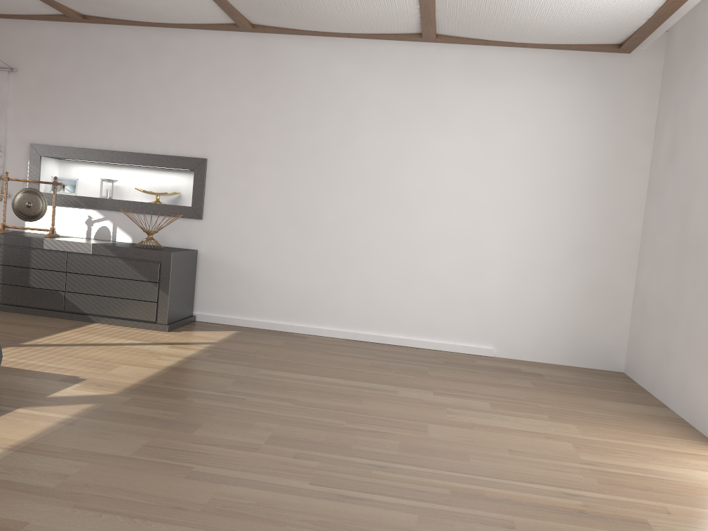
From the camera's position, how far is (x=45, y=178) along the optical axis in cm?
541

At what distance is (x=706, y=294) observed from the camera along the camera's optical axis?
347cm

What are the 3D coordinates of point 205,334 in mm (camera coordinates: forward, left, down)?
(4699, 1137, 527)

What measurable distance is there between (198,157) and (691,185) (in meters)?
3.68

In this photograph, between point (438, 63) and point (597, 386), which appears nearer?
point (597, 386)

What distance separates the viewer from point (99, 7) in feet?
14.7

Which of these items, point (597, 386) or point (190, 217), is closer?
point (597, 386)

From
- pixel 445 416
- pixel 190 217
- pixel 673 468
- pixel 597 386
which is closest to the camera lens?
pixel 673 468

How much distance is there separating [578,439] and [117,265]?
3.46 metres

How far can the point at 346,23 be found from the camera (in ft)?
14.0

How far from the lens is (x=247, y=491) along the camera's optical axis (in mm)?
2132

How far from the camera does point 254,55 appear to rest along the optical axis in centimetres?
502

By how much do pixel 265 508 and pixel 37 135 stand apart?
4538 mm

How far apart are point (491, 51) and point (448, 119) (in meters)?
0.61

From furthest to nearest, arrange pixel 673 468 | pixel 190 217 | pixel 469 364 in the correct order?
1. pixel 190 217
2. pixel 469 364
3. pixel 673 468

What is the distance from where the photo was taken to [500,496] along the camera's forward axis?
2296mm

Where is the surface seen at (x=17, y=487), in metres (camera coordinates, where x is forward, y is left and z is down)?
(2.00, 1.10, 0.73)

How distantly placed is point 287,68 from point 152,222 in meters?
1.72

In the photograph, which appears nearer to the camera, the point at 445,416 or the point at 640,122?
the point at 445,416

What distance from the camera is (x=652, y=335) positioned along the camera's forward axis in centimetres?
424

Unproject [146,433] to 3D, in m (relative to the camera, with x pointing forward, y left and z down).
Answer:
(2.58, 0.87, 0.71)

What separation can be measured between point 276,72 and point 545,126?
7.16ft

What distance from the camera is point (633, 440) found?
10.2 ft
